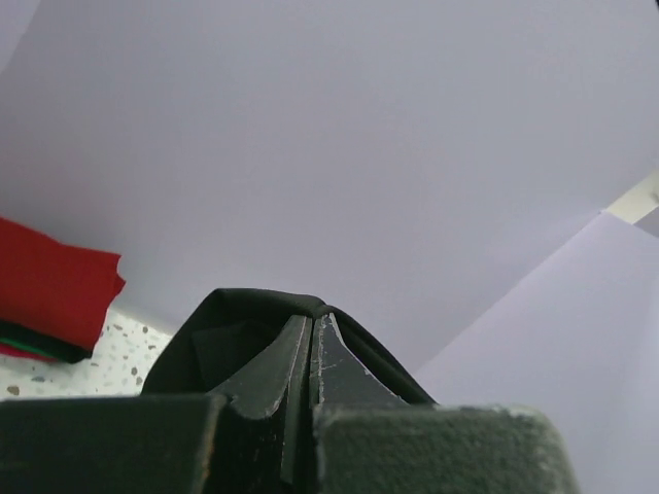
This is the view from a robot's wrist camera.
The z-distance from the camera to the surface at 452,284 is 107 cm.
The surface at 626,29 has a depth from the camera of 78 cm.
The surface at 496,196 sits 94 cm from the camera.
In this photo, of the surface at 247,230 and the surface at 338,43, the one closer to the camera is the surface at 338,43.
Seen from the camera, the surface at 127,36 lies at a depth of 63 cm.
